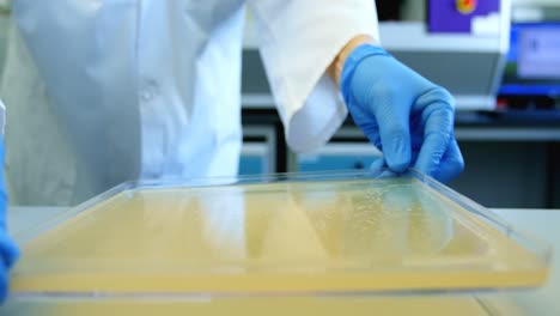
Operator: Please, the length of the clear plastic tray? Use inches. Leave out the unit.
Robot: 10.4
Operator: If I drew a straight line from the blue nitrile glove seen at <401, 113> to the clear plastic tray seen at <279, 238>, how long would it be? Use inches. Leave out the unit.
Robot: 7.8
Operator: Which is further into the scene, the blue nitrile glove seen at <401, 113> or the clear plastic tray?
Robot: blue nitrile glove
